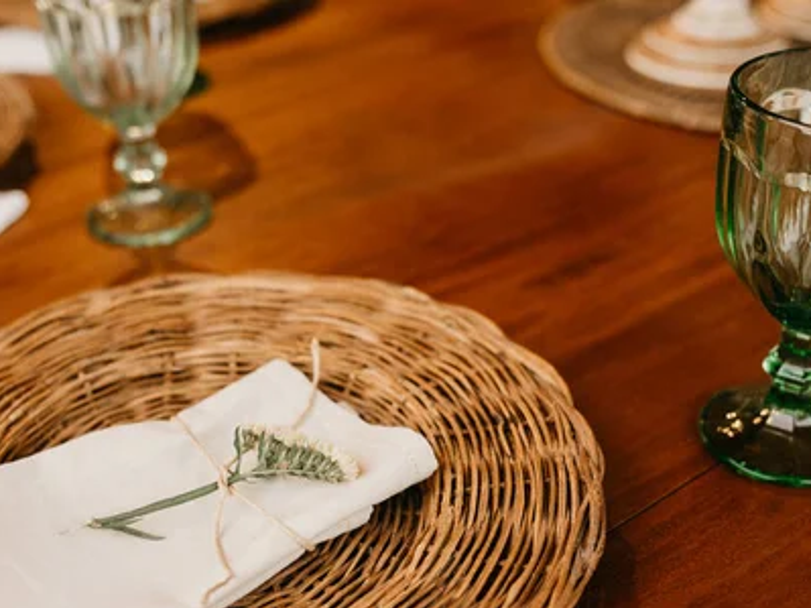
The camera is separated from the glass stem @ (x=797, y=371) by 0.645 m.
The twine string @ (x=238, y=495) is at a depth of 0.594 m.
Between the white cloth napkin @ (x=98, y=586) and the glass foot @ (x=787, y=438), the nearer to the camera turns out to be the white cloth napkin.
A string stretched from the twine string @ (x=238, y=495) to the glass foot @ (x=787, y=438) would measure 0.220 m.
